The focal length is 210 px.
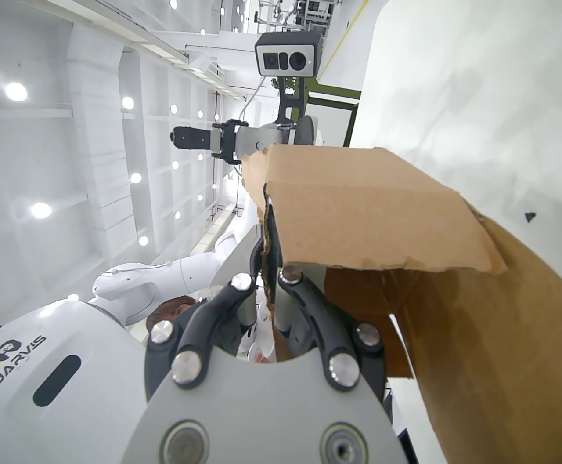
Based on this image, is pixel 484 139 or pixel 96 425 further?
pixel 96 425

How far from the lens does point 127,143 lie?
4112 millimetres

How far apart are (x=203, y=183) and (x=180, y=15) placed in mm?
3988

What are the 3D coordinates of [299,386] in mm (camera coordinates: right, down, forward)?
(5, 43, 53)

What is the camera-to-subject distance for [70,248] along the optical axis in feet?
11.523

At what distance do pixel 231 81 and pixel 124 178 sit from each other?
3.731 meters

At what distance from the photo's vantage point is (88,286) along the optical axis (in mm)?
3675

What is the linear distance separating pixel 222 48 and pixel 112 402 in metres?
5.204

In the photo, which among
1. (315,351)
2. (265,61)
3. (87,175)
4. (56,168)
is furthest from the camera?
(87,175)

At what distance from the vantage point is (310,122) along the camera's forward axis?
0.163 meters

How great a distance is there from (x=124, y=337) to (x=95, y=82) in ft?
16.160

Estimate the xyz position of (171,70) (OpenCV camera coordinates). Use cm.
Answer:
(-242.6, -333.9, 440.0)

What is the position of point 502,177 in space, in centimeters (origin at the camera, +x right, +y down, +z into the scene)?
(18.6, -3.7, 16.1)

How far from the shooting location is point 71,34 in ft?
8.953

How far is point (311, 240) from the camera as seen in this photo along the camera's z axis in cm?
7.5

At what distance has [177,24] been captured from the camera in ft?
13.212

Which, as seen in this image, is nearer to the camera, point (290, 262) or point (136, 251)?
point (290, 262)

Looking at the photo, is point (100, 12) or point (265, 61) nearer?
point (265, 61)

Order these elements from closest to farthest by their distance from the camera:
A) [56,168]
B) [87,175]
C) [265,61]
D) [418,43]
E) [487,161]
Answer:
[487,161] < [265,61] < [418,43] < [56,168] < [87,175]

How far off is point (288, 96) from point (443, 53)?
197mm

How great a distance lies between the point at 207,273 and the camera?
0.509 meters

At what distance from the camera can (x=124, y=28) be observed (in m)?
2.961

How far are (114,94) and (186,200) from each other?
113.39 inches
